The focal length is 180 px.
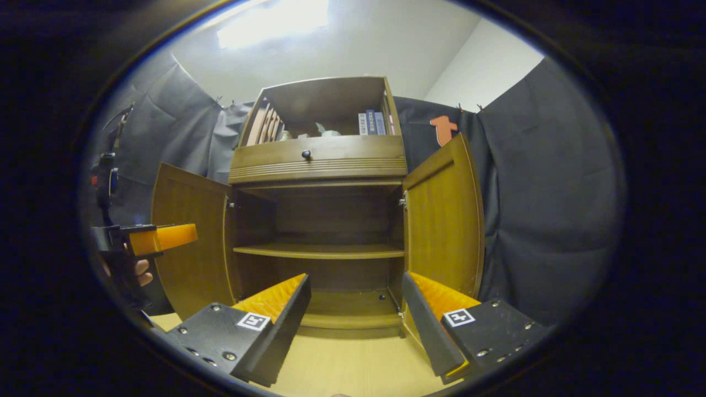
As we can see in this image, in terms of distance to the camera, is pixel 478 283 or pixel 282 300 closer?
pixel 282 300

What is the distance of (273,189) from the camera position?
1.982ft

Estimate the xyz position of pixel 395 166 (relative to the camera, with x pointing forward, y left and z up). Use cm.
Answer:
(55.9, -13.7, 13.6)

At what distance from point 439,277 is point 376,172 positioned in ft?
1.28

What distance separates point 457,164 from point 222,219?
26.80 inches

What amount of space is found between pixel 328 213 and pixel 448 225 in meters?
0.73

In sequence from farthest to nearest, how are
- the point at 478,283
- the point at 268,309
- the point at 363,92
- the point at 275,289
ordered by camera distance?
the point at 363,92 → the point at 478,283 → the point at 275,289 → the point at 268,309

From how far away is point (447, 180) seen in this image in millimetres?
299

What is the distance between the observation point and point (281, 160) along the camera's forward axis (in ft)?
1.84

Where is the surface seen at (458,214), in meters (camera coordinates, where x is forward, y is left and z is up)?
(0.263, -0.178, -0.023)

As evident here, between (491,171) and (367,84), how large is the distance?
41.33 inches

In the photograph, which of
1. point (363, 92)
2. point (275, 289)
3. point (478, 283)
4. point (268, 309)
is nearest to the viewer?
point (268, 309)

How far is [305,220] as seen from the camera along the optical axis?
0.94 meters

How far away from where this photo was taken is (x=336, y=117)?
100.5 centimetres

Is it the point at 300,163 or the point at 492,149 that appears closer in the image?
the point at 300,163

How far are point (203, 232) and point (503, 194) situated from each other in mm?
1491

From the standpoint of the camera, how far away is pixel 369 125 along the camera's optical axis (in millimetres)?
843

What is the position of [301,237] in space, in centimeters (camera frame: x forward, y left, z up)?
(92.7, 28.9, -21.6)

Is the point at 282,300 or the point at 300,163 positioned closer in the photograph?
the point at 282,300

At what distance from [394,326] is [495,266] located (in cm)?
78.8

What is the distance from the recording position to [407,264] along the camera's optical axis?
19.22 inches

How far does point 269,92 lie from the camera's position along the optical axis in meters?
0.69

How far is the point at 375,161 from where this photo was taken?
56.2 cm
